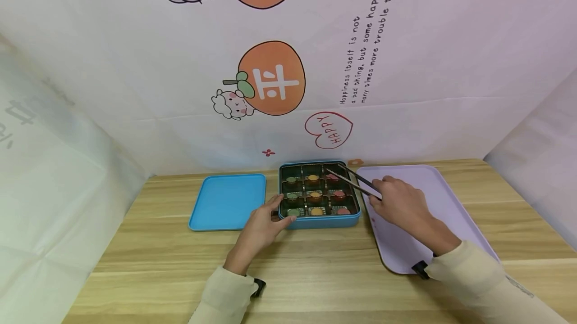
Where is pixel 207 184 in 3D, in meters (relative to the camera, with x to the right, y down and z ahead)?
(-0.214, 0.072, 0.611)

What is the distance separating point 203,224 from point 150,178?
0.29 meters

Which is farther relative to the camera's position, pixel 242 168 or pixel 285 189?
pixel 242 168

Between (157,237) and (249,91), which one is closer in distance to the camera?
(249,91)

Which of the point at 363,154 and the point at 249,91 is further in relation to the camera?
the point at 363,154

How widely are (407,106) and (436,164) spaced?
0.28m

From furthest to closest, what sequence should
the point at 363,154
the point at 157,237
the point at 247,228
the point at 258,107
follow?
the point at 363,154, the point at 157,237, the point at 258,107, the point at 247,228

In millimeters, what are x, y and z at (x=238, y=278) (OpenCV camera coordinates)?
(-72, 209, 343)

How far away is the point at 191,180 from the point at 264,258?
0.34 meters

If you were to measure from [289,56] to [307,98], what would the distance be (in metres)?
0.10

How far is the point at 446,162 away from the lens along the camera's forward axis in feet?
2.04

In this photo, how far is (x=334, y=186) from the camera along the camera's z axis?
0.56 metres

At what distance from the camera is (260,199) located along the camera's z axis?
1.840 ft

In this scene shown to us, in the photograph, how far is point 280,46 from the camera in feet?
1.15

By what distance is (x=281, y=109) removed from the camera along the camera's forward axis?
453mm

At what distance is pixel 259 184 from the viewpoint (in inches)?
23.40

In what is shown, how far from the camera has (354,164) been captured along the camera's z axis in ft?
2.08

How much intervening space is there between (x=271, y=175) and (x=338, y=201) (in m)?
0.22

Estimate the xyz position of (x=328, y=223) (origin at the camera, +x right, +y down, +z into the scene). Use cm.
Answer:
(10.1, 15.5, 48.1)

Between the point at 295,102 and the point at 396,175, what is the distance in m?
0.33

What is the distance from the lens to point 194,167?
635mm

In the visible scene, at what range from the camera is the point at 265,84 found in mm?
405

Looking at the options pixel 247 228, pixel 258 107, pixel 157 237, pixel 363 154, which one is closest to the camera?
pixel 247 228
